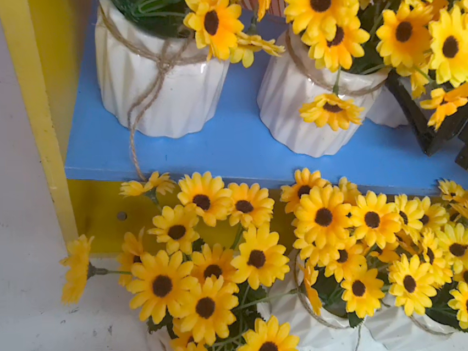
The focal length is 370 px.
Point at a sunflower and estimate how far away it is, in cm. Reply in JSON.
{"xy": [162, 280], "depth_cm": 20.5}
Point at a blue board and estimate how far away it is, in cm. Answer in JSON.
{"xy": [232, 150], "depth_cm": 28.8}
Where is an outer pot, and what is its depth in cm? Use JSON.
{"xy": [180, 109], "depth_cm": 25.3}
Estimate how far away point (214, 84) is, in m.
0.255
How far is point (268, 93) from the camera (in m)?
0.293
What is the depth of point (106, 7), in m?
0.209
